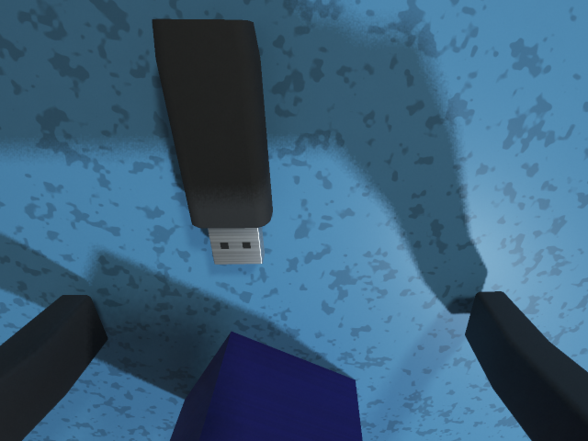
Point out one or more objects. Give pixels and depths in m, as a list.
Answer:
- USB stick (219,130): 0.064 m

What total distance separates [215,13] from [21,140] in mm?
53

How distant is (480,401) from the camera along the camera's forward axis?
0.382 ft

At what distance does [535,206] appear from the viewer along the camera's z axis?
7.8 cm

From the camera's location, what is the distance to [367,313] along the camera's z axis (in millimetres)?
99

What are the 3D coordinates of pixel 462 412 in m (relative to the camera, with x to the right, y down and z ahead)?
(0.066, 0.075, 0.120)

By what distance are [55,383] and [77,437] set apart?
0.246 ft

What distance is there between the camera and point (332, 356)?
0.355 feet

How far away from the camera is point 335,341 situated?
0.344ft

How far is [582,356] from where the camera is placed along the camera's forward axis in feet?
0.337

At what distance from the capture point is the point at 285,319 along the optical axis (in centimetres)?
10.1

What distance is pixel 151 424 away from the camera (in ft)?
0.429

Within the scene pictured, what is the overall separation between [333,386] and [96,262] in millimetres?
81

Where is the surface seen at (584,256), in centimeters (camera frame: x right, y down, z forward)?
(8.3, 1.0, 8.4)
